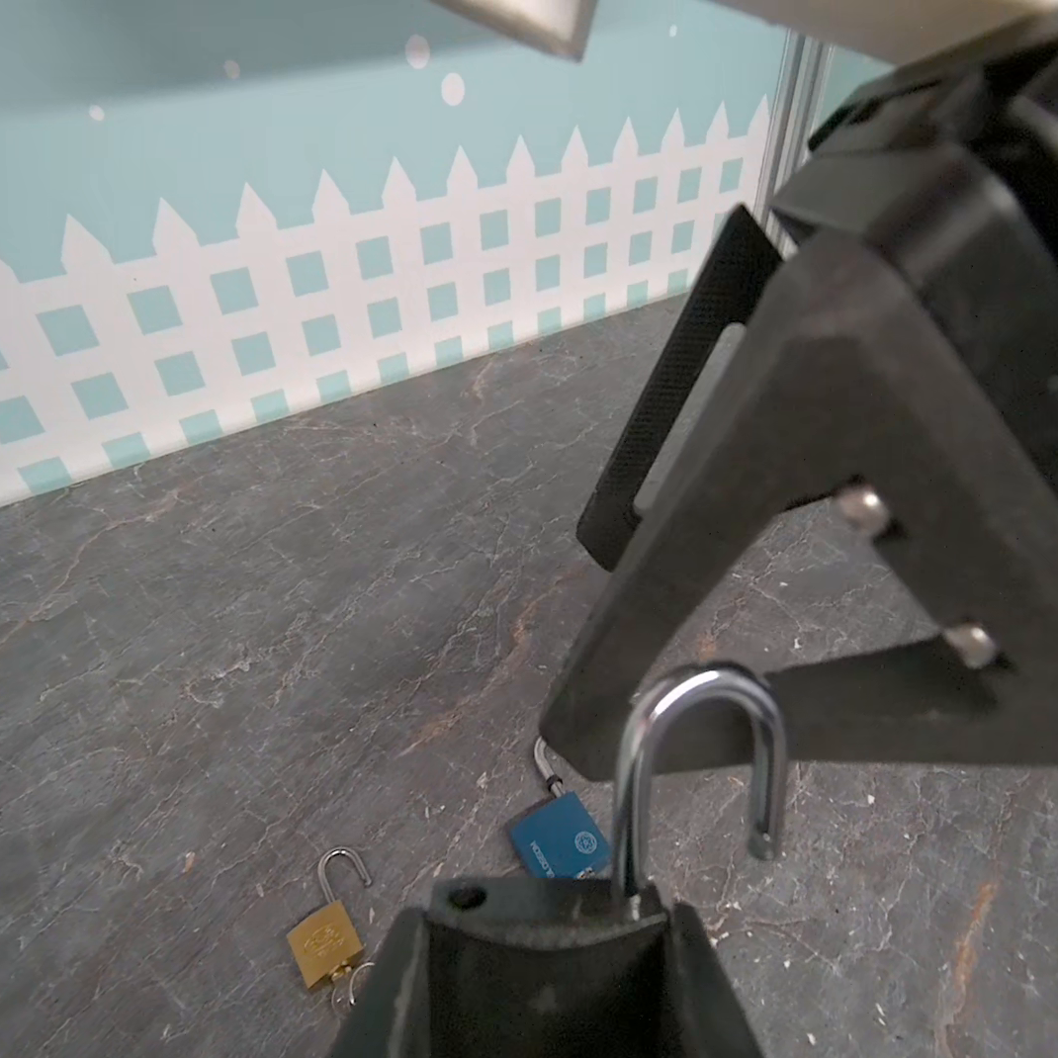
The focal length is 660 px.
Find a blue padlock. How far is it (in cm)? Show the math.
Position in the image: (561, 842)
Opposite edges: (513, 843), (579, 799)
Size in the image = √((579 − 513)² + (843 − 799)²) = 79 px
Actual size ≈ 3.6 cm
Distance from the camera = focal length × actual size ÷ size in the image = 660 × 3.6 ÷ 79 = 30.1 cm
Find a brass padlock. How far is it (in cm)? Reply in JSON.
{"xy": [323, 941], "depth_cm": 27.9}
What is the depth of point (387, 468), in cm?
51.9
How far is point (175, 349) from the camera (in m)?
0.54
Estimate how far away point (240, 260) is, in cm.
52.7
